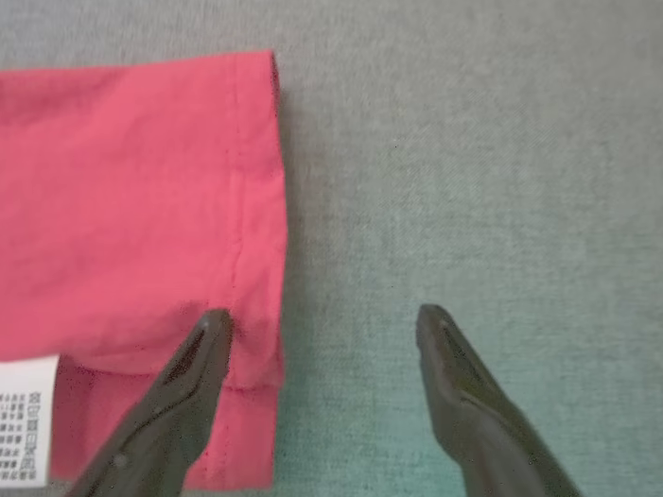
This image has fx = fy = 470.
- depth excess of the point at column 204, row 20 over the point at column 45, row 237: 6.3 centimeters
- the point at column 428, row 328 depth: 10.1 centimeters
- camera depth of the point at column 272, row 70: 15.1 centimeters
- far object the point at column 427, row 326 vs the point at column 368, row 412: the point at column 368, row 412
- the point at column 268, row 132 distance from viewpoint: 14.2 centimeters
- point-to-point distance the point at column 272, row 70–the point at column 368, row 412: 11.0 centimeters
